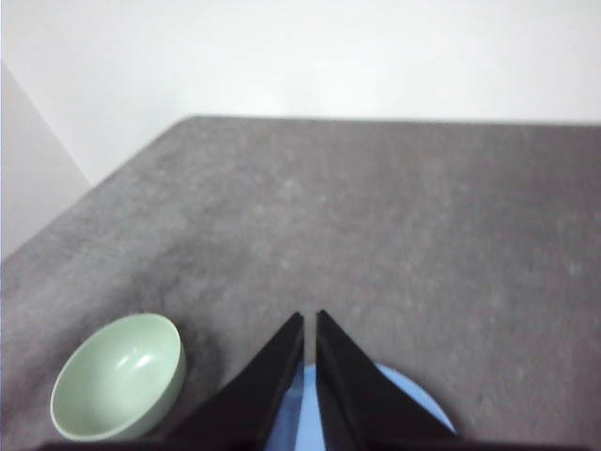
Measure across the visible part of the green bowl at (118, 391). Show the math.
True span ≈ 13.9 cm
Edge pixels: (54, 382), (184, 372)
Span in pixels = √((184 - 54)² + (382 - 372)²) = 130 px
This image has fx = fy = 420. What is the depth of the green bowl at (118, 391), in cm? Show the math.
Distance = focal length × true span / span in pixels = 420 × 13.9 / 130 = 44.9 cm
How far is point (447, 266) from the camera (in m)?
0.51
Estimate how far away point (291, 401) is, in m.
0.09
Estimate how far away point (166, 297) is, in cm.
60.1
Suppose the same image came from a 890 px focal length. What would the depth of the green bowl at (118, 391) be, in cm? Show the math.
Distance = focal length × true span / span in pixels = 890 × 13.9 / 130 = 95.2 cm
